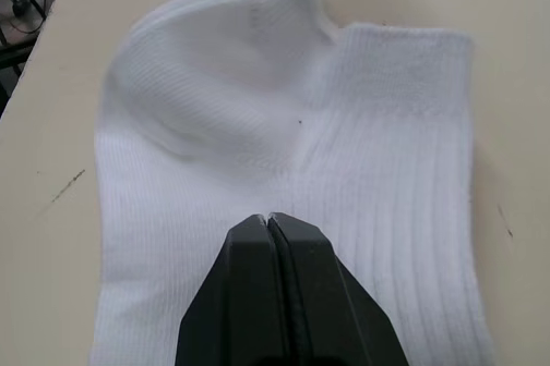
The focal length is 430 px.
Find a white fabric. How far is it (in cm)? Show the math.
Position in the image: (247, 108)
Endpoints: (99, 194), (469, 176)
Size in the image = √((469 - 99)² + (194 - 176)²) = 370 px
True size ≈ 9.5 cm
Distance = focal length · true size / size in the image = 430 · 9.5 / 370 = 11.0 cm
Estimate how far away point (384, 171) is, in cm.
10.6
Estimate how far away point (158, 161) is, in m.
0.123
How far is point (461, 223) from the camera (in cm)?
9.3
